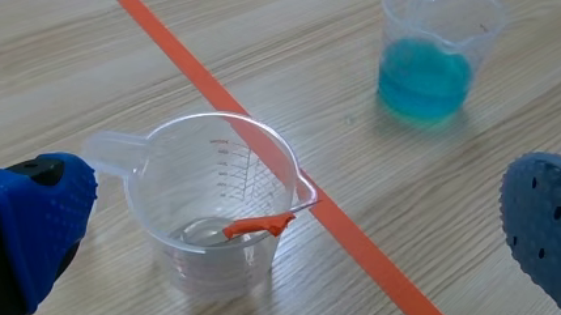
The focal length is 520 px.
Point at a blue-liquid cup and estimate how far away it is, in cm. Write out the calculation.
Position in the image: (443, 25)
Edges: (384, 24), (476, 71)
Span in the image = sqrt((476 - 384)^2 + (71 - 24)^2) = 103 px
True span: about 8.1 cm
Distance from the camera = focal length * true span / span in the image = 520 * 8.1 / 103 = 40.9 cm
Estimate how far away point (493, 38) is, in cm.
38.4
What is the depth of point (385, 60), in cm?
42.0
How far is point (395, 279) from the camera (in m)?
0.338
